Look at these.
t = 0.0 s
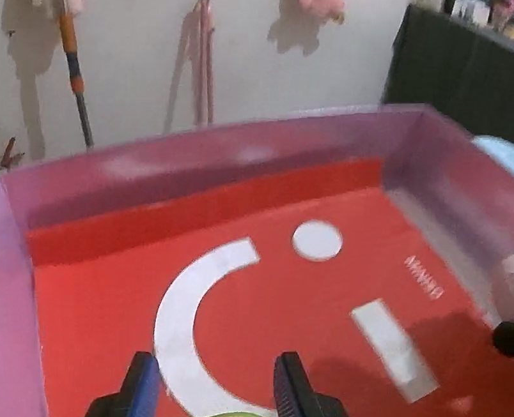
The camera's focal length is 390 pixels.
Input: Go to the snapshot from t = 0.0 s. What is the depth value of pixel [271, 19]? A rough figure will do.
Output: Pixel [271, 19] sits about 45 inches away.
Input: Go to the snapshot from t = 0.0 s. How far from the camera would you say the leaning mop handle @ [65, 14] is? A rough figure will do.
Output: Around 31 inches.
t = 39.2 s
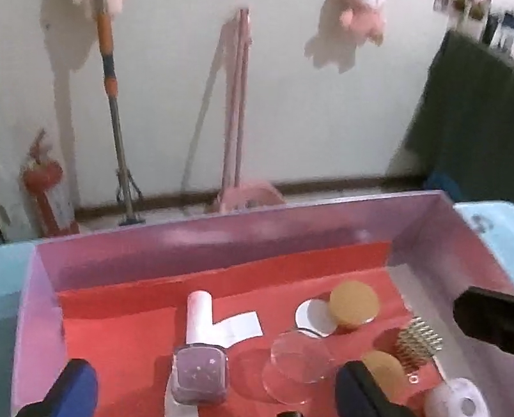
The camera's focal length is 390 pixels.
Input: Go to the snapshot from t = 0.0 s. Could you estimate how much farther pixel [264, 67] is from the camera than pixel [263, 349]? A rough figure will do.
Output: Around 41 inches deeper.
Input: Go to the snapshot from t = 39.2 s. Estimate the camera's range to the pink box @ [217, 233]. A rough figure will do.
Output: The camera is 10 inches from the pink box @ [217, 233].
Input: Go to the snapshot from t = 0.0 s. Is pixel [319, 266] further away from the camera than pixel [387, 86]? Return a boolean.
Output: false
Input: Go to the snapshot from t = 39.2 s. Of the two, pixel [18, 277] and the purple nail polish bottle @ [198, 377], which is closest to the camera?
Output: It looks like the purple nail polish bottle @ [198, 377] is nearer.
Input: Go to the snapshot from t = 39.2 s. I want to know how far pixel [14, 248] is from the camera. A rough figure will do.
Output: 12 inches, roughly.
